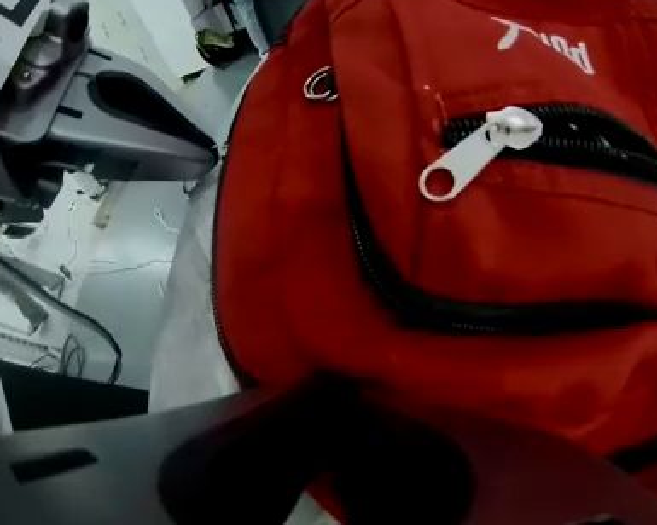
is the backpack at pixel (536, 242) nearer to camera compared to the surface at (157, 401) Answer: Yes
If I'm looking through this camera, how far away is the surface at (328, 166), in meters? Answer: 0.129
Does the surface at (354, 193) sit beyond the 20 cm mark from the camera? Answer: No
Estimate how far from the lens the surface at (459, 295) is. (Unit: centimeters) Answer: 8.6
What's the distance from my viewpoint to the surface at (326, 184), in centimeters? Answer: 12.6
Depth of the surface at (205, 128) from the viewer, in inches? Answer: 5.9
